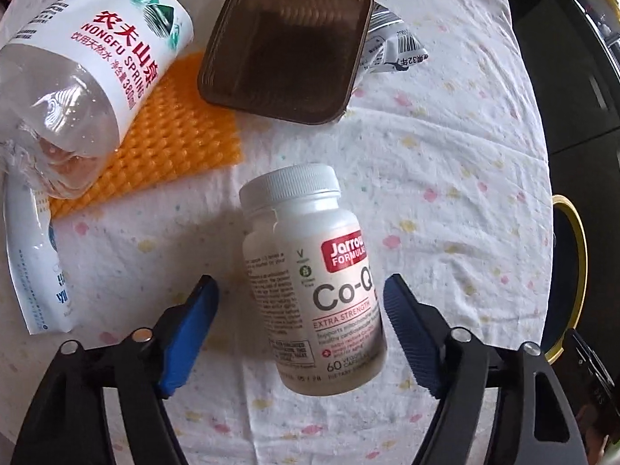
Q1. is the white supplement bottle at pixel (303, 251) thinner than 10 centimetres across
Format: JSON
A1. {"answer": true}

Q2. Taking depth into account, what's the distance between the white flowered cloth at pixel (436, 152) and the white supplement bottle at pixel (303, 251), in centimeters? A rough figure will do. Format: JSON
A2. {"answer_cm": 12}

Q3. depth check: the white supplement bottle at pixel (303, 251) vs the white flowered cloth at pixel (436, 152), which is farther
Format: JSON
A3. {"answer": "white flowered cloth"}

